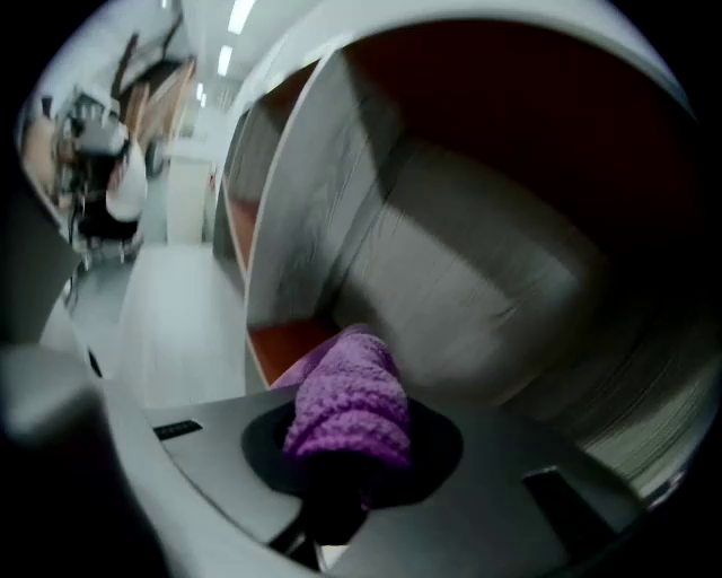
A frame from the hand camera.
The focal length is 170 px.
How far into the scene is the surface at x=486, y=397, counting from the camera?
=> About 14.4 centimeters
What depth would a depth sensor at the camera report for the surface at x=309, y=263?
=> About 19.2 centimeters
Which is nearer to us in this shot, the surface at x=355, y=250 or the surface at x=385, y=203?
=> The surface at x=385, y=203
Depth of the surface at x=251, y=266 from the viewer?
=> About 14.7 centimeters
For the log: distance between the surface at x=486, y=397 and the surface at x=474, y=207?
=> About 20.3 centimeters
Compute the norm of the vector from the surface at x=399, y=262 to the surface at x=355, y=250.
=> About 6.6 centimeters
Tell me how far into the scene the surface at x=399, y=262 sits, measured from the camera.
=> About 19.7 centimeters
